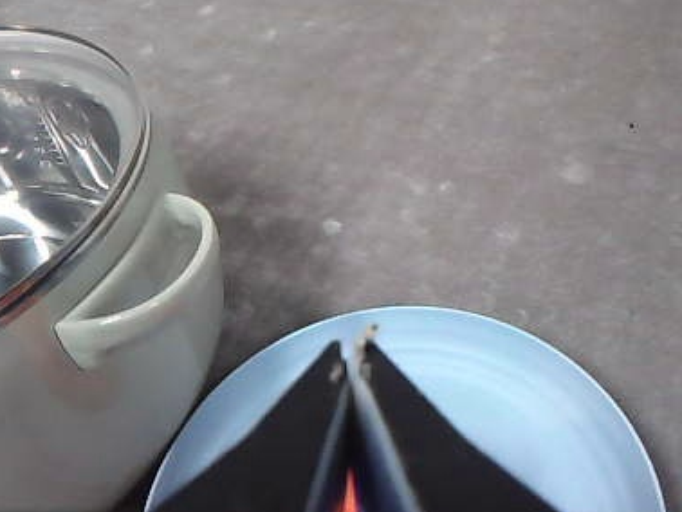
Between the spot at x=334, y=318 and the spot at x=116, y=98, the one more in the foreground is the spot at x=116, y=98.
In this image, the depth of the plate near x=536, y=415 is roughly 0.357 m.
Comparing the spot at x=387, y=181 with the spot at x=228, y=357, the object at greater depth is the spot at x=387, y=181.
